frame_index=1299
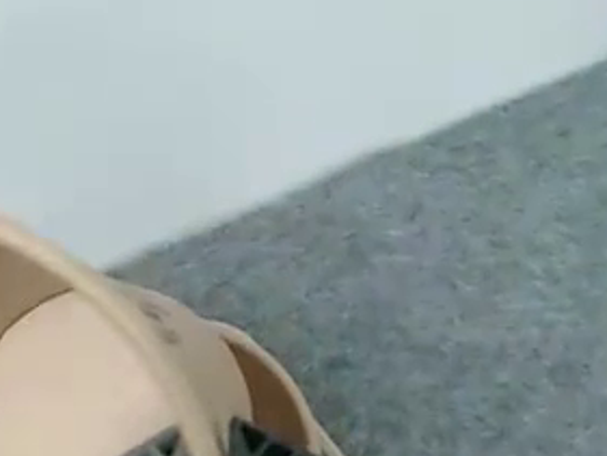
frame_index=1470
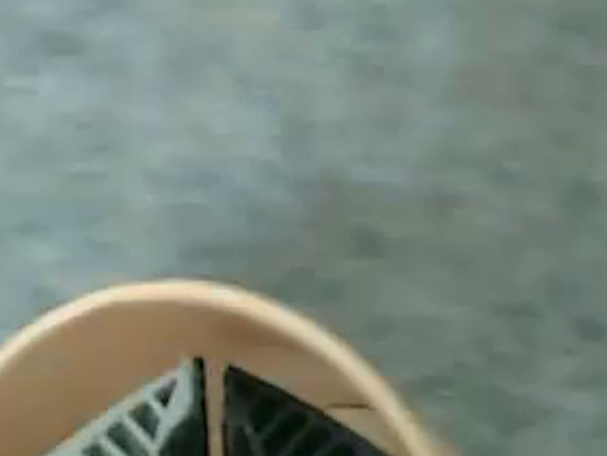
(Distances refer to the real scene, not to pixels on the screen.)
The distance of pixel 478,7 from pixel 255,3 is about 45 millimetres.
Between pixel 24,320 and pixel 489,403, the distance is 94 millimetres.
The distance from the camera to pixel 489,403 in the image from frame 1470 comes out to 198 millimetres.
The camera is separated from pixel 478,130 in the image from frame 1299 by 448 millimetres.
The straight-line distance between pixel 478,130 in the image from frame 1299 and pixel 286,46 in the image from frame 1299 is 97 millimetres.
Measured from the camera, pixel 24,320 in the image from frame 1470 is 186 millimetres away.
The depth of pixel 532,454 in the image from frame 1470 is 199 millimetres.
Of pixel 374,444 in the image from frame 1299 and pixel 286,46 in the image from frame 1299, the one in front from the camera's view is pixel 374,444 in the image from frame 1299.
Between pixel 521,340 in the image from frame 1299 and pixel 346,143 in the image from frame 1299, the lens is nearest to pixel 521,340 in the image from frame 1299.
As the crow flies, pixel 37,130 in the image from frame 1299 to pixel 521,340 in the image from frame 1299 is 212 millimetres.
